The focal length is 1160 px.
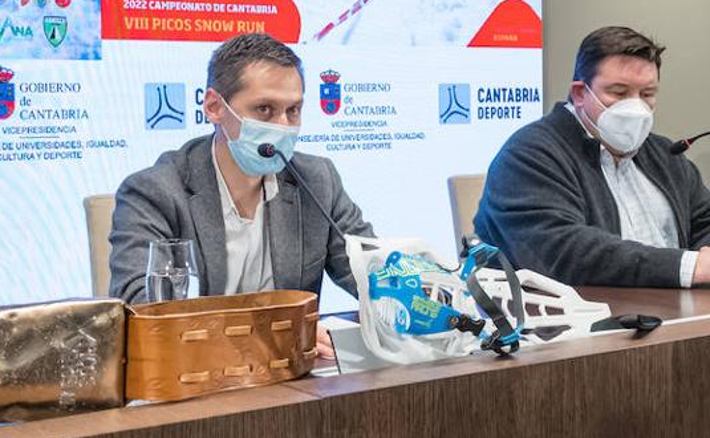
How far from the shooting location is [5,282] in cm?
347

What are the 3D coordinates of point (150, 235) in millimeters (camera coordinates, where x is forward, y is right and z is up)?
(2152, -384, -31)

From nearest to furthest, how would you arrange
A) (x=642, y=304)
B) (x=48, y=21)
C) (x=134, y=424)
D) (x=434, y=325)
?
(x=134, y=424) < (x=434, y=325) < (x=642, y=304) < (x=48, y=21)

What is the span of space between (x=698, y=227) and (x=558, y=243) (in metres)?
0.51

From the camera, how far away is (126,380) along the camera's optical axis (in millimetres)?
1231

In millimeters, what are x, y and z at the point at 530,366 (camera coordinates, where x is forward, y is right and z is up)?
(1396, 205, -174)

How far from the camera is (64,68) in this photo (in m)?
3.58

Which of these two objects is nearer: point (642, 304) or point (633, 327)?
point (633, 327)

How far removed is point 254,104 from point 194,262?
0.82 meters

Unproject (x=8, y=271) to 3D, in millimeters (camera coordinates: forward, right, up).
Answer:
(3487, -1062, -161)

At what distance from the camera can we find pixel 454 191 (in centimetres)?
330

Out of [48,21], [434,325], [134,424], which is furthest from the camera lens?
[48,21]

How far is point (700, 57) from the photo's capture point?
5084 millimetres

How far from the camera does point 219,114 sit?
2.24 metres

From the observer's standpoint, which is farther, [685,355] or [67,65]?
[67,65]

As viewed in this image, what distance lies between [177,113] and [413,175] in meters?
0.96

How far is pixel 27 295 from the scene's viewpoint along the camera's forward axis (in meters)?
3.50

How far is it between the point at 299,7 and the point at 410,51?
485 millimetres

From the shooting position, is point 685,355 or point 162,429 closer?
point 162,429

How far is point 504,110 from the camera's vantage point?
453 cm

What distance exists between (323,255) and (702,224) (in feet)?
3.34

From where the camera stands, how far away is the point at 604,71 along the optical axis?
2.66 meters

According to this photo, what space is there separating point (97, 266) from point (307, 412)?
1.44 meters
